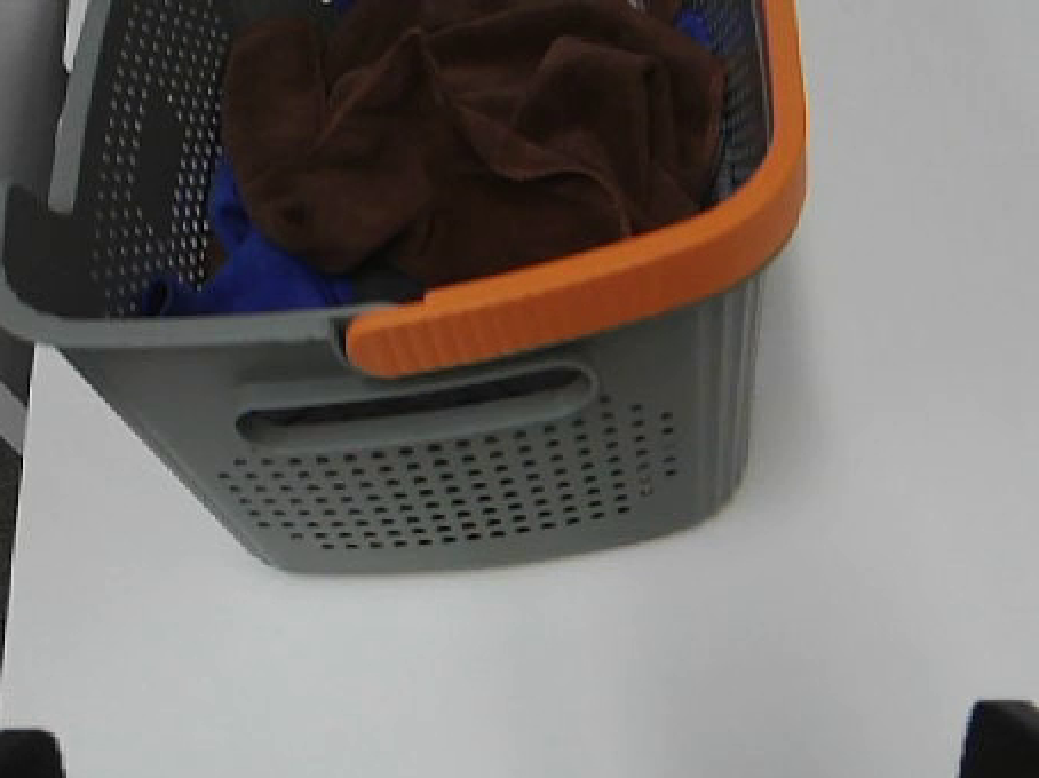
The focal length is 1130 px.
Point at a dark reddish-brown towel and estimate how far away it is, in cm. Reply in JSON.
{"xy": [454, 138], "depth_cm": 48.9}
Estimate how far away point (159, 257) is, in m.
0.49
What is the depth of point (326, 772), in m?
0.46
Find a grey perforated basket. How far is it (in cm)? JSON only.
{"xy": [603, 440], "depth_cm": 40.2}
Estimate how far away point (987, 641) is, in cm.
43.9
